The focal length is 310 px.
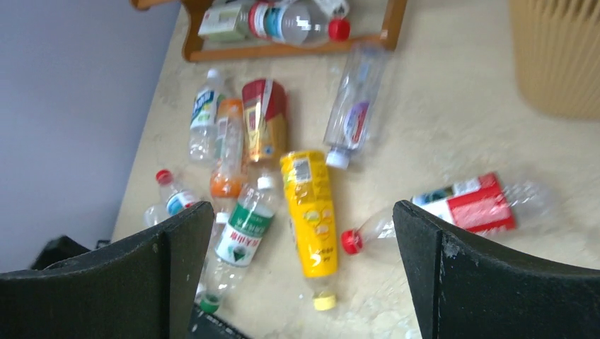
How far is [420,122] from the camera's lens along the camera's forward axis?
413mm

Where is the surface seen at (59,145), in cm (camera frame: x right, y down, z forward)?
(-55.6, -6.3, 68.0)

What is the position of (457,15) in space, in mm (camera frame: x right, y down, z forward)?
(208, -218, 414)

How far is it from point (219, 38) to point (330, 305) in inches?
21.70

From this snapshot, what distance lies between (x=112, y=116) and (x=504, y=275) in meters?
0.887

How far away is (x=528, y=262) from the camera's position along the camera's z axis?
0.075 metres

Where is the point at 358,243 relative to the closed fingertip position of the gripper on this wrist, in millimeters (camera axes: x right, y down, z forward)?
(68, 73, 239)

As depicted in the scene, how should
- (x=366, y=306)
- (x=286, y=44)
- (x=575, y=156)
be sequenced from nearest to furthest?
(x=575, y=156)
(x=366, y=306)
(x=286, y=44)

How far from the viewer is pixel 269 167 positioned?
0.490 meters

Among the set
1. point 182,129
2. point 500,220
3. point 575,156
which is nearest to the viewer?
point 500,220

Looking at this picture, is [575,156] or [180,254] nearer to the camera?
[180,254]

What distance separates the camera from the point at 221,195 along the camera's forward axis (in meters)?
0.515

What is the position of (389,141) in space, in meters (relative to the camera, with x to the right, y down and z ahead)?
(0.118, -0.045, 0.432)

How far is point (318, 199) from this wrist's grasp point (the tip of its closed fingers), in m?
0.266

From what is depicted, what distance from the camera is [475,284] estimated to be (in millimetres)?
78

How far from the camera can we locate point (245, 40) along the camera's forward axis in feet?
2.053

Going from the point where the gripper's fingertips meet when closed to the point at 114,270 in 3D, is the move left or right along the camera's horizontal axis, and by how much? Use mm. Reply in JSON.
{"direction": "left", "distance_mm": 45}

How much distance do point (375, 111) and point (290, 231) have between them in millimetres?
228

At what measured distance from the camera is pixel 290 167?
0.425 m

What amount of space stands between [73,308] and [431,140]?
0.408 m

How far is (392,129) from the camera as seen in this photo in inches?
17.03

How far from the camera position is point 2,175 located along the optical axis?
614mm

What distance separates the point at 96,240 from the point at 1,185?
9.15 inches

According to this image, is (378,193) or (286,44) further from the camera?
(286,44)

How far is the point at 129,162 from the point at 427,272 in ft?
2.857

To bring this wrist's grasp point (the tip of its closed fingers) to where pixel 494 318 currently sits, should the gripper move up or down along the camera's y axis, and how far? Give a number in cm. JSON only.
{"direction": "down", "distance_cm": 1.8}
